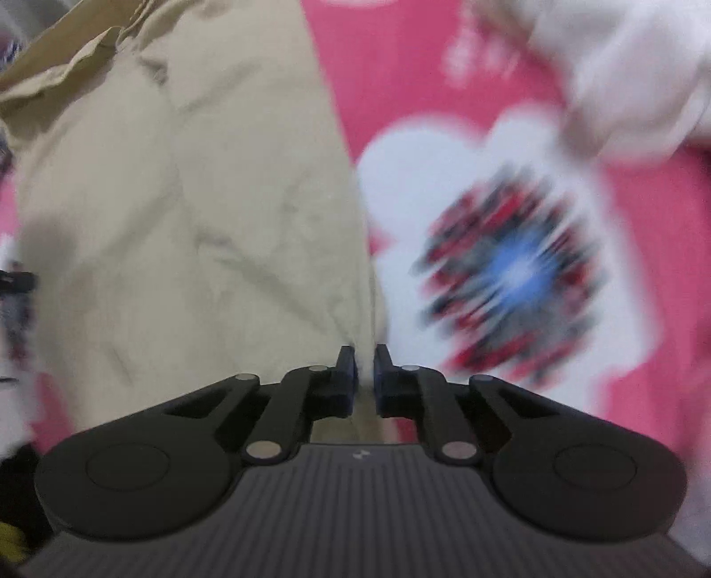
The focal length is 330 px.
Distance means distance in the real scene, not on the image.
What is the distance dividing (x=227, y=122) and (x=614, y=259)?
268mm

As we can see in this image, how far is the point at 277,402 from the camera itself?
0.078 meters

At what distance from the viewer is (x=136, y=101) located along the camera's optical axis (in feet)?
0.615

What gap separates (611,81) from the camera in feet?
0.524

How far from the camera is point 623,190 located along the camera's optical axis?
0.182 metres

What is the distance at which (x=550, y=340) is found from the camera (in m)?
0.172

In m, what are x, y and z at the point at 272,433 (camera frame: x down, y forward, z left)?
(0.029, 0.063, 0.019)

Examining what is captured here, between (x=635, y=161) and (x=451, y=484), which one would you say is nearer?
(x=451, y=484)

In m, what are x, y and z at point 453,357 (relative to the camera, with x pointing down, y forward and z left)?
(0.036, 0.172, -0.049)

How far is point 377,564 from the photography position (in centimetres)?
3.5

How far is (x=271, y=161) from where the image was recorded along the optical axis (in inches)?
6.73

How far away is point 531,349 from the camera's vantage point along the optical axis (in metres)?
0.171

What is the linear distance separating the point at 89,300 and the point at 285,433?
20.3 cm

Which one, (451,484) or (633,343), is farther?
(633,343)

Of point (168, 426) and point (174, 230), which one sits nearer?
point (168, 426)

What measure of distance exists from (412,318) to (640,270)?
0.555 feet

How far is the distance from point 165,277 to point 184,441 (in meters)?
0.145

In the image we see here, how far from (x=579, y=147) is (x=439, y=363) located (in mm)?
187

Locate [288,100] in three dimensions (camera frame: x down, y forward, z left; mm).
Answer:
(-116, 176, 45)

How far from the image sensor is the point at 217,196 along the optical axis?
0.555ft

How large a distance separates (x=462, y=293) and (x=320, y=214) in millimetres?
87
